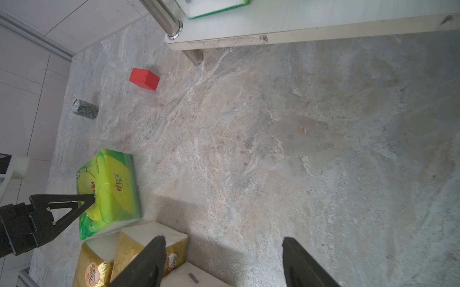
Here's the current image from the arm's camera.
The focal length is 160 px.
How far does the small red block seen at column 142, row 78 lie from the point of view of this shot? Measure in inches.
Looks like 13.6 in.
